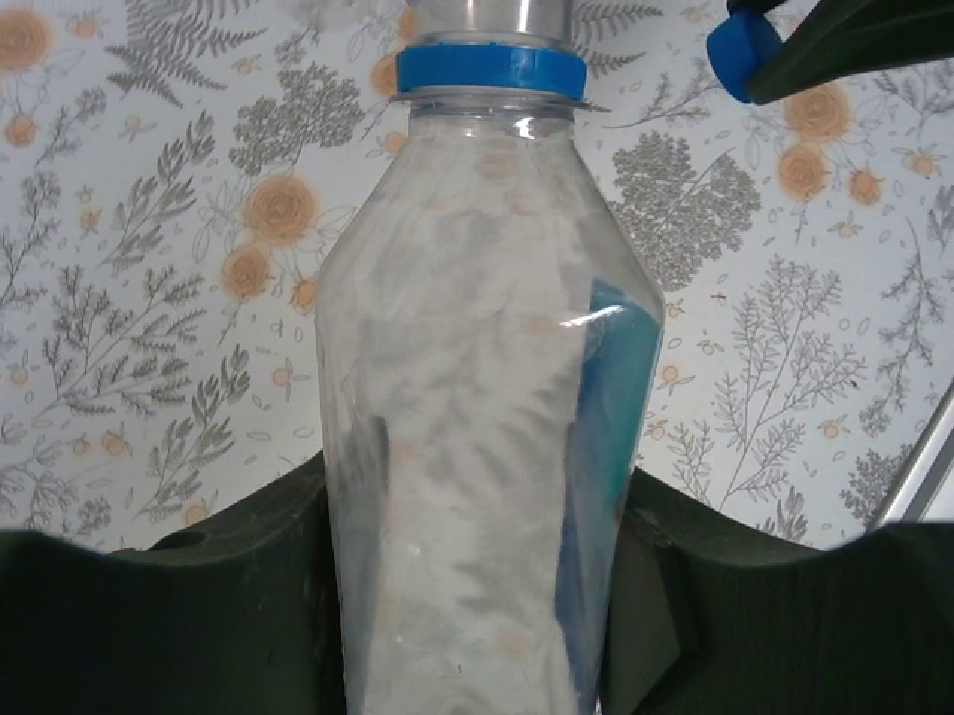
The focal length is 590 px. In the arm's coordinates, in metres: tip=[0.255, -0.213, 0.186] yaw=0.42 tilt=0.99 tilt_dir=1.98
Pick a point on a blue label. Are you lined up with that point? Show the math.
Blue label: pixel (611, 447)
Going straight down, the gripper lands at: (476, 432)
Gap right in the picture ≈ 0.021 m
Gap up in the picture ≈ -0.002 m
Picture right, in the arm's axes = (cos(yaw), sin(yaw)) = (cos(0.42), sin(0.42)) = (0.913, 0.408)
Picture up, in the arm's axes = (-sin(yaw), cos(yaw)) = (-0.408, 0.913)
Move = gap right × picture right + gap up × picture up = 0.021 × (0.913, 0.408) + (-0.002) × (-0.408, 0.913) = (0.020, 0.007) m
Target = tip + move = (0.255, -0.213) + (0.020, 0.007) = (0.275, -0.206) m
Length of the move = √(0.020² + 0.007²) = 0.021 m
Lined up (within 0.02 m)? 0.021 ≥ 0.02, so no
